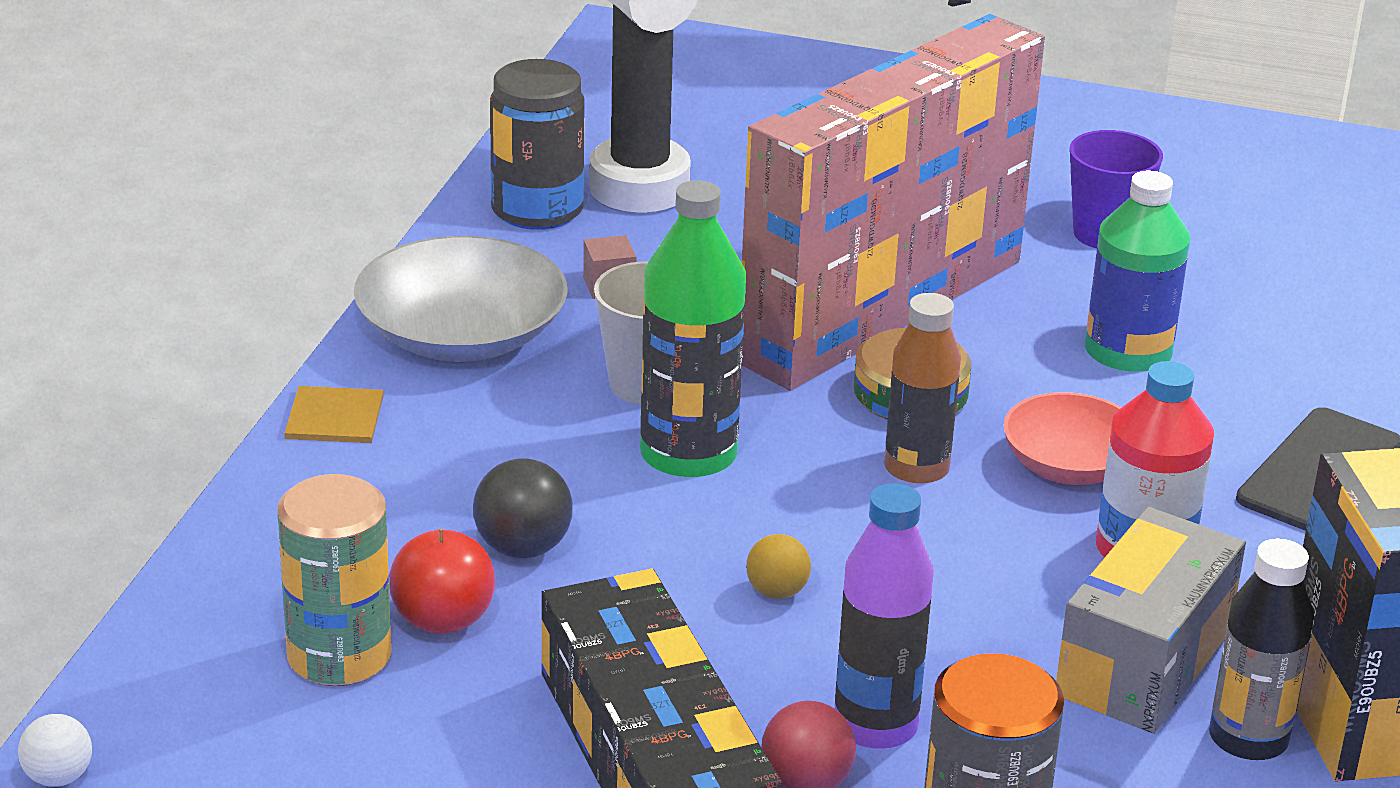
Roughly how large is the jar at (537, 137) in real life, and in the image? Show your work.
True size: about 13.6 cm
Opposite edges: (537, 59), (537, 229)
Apparent size = 229 - 59 = 170 px
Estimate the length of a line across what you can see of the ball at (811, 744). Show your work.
True size: about 5.5 cm
Opposite edges: (762, 744), (855, 744)
Apparent size = 855 - 762 = 93 px
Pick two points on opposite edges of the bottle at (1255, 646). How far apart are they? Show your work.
True size: about 4.8 cm
Opposite edges: (1224, 641), (1305, 656)
Apparent size = sqrt((1305 - 1224)^2 + (656 - 641)^2) = 82 px
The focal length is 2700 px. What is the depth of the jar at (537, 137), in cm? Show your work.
Depth = focal length * true size / apparent size = 2700 * 13.6 / 170 = 216.0 cm
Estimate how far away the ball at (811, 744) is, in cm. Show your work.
Depth = focal length * true size / apparent size = 2700 * 5.5 / 93 = 159.7 cm
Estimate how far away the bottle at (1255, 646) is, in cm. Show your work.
Depth = focal length * true size / apparent size = 2700 * 4.8 / 82 = 158.0 cm
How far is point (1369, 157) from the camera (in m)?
2.34
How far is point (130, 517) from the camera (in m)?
3.19
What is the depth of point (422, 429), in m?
1.94
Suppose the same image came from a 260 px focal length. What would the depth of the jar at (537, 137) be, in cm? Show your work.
Depth = focal length * true size / apparent size = 260 * 13.6 / 170 = 20.8 cm
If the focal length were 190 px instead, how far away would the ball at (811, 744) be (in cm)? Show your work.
Depth = focal length * true size / apparent size = 190 * 5.5 / 93 = 11.2 cm
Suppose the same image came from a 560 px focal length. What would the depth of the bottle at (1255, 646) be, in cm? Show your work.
Depth = focal length * true size / apparent size = 560 * 4.8 / 82 = 32.8 cm
